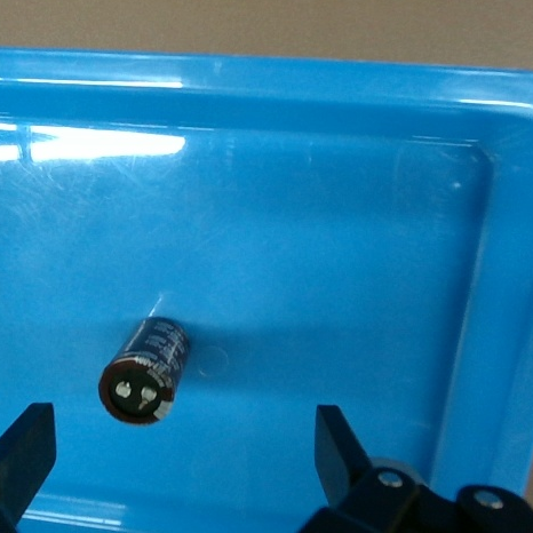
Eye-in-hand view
Seen from the hand camera, aiming at the capacitor at column 146, row 372 calls for a shift up.
To line up with the capacitor at column 146, row 372, the gripper must shift left.
The gripper's remaining advance to be level with the capacitor at column 146, row 372 is 0.005 meters.
